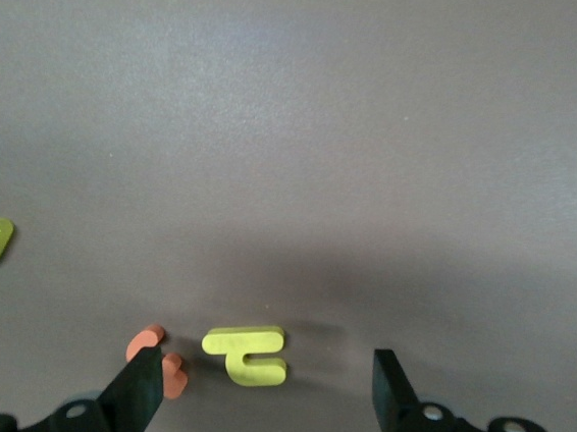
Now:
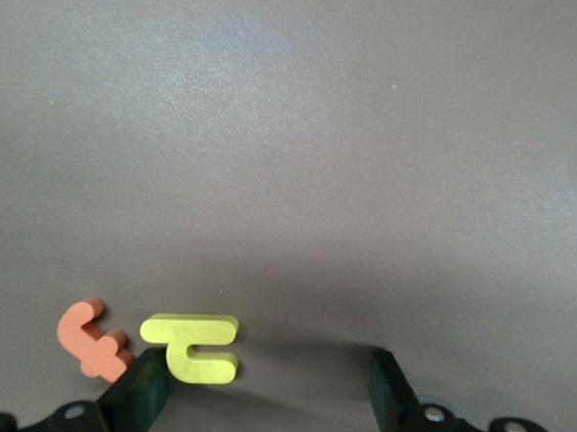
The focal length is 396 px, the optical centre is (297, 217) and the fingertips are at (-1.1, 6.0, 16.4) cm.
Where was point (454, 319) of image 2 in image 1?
[467, 313]
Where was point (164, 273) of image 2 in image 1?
[212, 289]
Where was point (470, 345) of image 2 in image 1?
[484, 336]
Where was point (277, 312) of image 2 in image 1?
[316, 319]
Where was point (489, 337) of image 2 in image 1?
[502, 328]
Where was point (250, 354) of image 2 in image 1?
[297, 358]
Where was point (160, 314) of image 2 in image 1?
[217, 329]
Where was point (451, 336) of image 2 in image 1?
[466, 328]
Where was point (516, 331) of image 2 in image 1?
[526, 321]
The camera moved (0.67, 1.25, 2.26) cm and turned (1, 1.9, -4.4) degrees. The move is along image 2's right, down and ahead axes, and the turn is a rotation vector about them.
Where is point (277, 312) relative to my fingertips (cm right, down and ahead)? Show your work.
Match in image 1: (316, 319)
Lens distortion: small
With the camera's turn undone = (316, 319) rotated by (-1, -1.9, 4.4) degrees = (295, 327)
Shift in x = 295 - 277 = 18 px
Pixels from centre = 295 - 297 = -2 px
Depth = (focal length * move right - pixels from centre * move ahead) / shift = (396 * 0.67 - (-2) * 2.26) / 18 = (265.32 - (-4.52)) / 18 = 269.84 / 18 = 15.0 cm
Right of the camera = (x - centre x) * depth / focal length = (277 - 297) * 15.0 / 396 = -0.8 cm
Down from the camera = (y - centre y) * depth / focal length = (312 - 217) * 15.0 / 396 = 3.6 cm
From the fingertips = (right, down, depth) - fingertips = (-0.8, 3.6, 15.0) - (-1.1, 6.0, 16.4) = (0.3, -2.4, -1.4) cm
Between the fingers? no
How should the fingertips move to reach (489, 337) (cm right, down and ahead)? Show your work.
Match in image 1: (502, 328)
Lens distortion: small, but there's too little parallax to triangulate reliably
Estimated depth ~ 14.7 cm
Right of the camera = (x - centre x) * depth / focal length = (489 - 297) * 14.7 / 396 = 7.1 cm
Down from the camera = (y - centre y) * depth / focal length = (337 - 217) * 14.7 / 396 = 4.5 cm
From the fingertips = (right, down, depth) - fingertips = (7.1, 4.5, 14.7) - (-1.1, 6.0, 16.4) = (8.2, -1.5, -1.7) cm
Between the fingers? no
